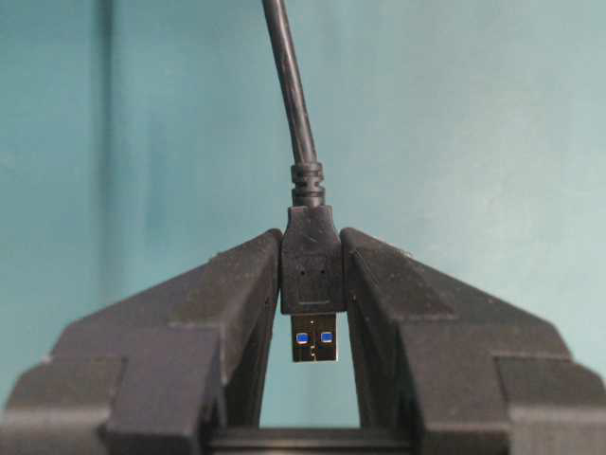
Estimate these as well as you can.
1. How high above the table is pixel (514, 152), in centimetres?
about 0.0 centimetres
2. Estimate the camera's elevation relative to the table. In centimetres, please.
about 22.1 centimetres
